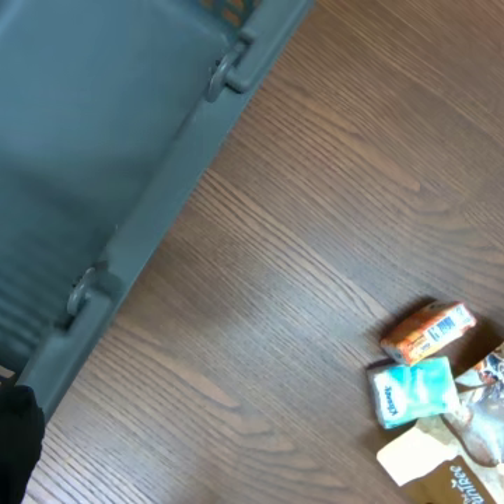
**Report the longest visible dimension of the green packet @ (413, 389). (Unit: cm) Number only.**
7.6

